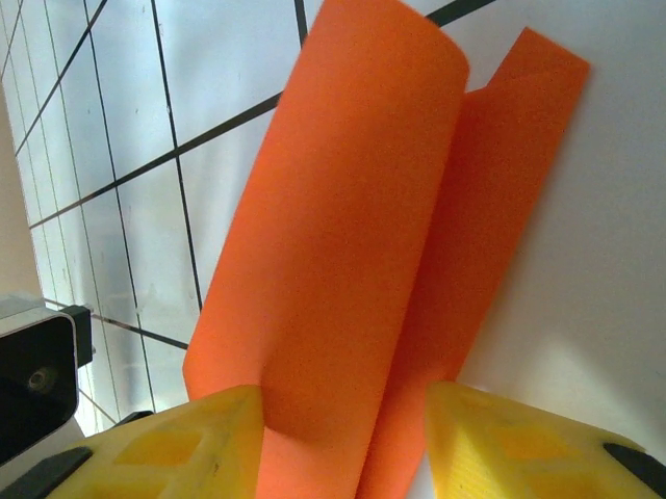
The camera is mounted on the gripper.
Give me the depth of the curled paper located at (343, 230).
Answer: around 76 mm
How far does pixel (501, 398) lie from the point of view of this shot?
Answer: around 79 mm
Which is further off, pixel (174, 455) or pixel (215, 163)?
Answer: pixel (215, 163)
In this image, is pixel (336, 402) over 70 mm away from the camera?
Answer: yes
Pixel (563, 301) vs pixel (150, 222): is the first one nearer the camera?
Answer: yes
What distance is pixel (528, 40) from the camera at?
Answer: around 78 mm
How far is the curled paper located at (343, 230) located from pixel (563, 301)?
Answer: around 46 mm
Measure how far pixel (150, 222) and pixel (501, 398) are from each other.
Answer: around 212 mm
